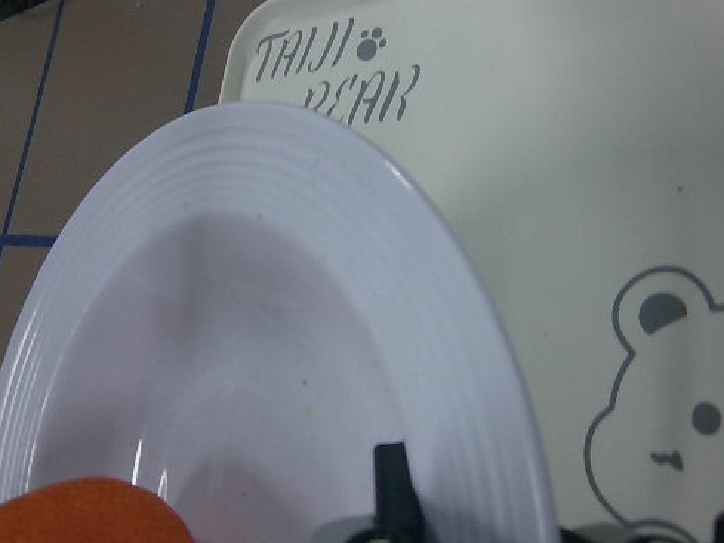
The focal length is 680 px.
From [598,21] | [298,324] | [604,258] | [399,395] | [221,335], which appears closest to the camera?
[399,395]

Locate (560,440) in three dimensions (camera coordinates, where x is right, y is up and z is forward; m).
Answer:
(0.075, -0.063, 0.260)

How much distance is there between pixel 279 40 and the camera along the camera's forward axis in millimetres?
412

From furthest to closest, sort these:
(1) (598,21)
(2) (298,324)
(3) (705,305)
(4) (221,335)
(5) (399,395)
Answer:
(1) (598,21)
(3) (705,305)
(4) (221,335)
(2) (298,324)
(5) (399,395)

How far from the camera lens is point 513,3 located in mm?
311

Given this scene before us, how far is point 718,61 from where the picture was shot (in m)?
0.249

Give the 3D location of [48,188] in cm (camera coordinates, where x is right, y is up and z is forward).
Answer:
(-26.1, 6.9, 57.1)

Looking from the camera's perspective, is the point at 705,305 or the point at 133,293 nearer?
the point at 133,293

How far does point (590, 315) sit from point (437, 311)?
153 millimetres

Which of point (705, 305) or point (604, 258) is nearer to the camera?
point (705, 305)

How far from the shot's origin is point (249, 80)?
0.422 metres

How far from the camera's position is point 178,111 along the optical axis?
0.472 meters

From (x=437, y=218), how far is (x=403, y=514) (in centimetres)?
5.4

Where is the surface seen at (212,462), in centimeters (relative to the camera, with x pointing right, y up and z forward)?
(-4.3, -5.5, 20.2)

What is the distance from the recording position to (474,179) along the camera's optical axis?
0.999 ft

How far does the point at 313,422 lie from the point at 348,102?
22.9cm

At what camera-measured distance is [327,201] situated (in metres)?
0.150

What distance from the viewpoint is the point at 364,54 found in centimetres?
36.4

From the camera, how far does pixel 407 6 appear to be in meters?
0.351

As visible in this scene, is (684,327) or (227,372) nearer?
(227,372)

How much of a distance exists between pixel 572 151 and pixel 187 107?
0.286 m

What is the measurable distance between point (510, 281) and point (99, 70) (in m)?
0.423

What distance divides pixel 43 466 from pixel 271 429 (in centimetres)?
8.4
